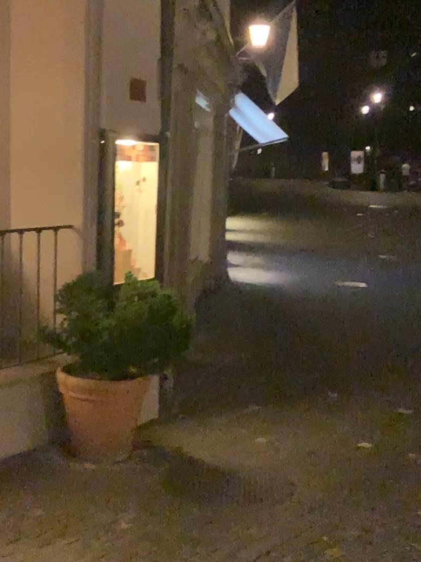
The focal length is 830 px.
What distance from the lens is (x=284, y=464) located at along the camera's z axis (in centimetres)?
485

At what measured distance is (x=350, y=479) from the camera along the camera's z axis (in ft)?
15.3

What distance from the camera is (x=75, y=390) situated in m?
4.68

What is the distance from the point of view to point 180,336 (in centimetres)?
478

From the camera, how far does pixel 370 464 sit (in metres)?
4.92

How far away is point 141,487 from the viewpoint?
173 inches

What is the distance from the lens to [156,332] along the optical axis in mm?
4671

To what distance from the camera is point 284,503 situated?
14.1ft
